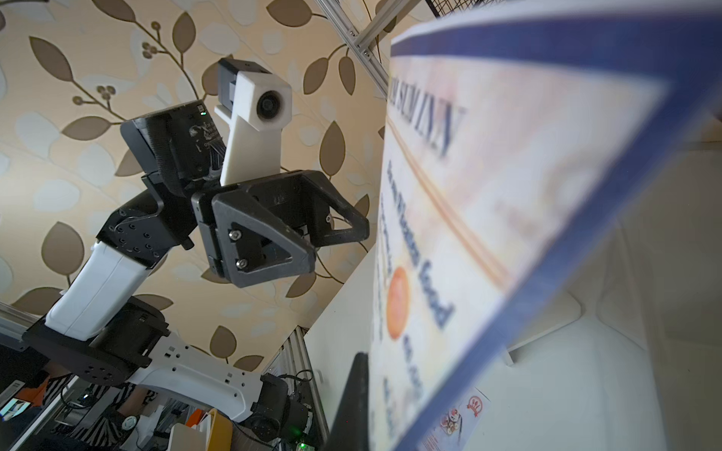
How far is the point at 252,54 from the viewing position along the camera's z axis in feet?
2.156

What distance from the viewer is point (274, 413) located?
0.511m

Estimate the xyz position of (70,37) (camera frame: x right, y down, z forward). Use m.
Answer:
(-0.601, -0.363, 0.536)

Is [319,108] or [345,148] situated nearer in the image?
[319,108]

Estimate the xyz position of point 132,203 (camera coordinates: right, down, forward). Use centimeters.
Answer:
(-24.2, -2.2, 27.5)

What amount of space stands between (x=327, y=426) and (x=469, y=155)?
63.1cm

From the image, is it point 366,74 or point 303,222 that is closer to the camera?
point 303,222

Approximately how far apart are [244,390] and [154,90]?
653mm

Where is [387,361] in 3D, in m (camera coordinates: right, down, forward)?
(0.007, 0.034, 0.070)

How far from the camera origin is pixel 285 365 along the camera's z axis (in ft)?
2.525

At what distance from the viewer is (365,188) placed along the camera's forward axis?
0.846 m

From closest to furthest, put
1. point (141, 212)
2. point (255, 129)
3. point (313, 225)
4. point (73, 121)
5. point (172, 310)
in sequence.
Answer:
1. point (255, 129)
2. point (313, 225)
3. point (141, 212)
4. point (73, 121)
5. point (172, 310)

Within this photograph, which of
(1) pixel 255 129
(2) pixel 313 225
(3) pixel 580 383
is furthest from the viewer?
(3) pixel 580 383

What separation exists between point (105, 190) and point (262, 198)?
0.661 m

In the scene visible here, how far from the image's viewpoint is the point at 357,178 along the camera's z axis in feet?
2.712

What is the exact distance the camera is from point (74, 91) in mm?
556

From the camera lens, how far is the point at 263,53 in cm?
66.4

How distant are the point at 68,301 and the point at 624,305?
70.4 centimetres

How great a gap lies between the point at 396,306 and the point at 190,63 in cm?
78.9

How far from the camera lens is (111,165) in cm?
60.7

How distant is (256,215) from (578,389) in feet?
1.301

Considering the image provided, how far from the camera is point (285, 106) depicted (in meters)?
0.195

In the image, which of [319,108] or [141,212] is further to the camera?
[319,108]
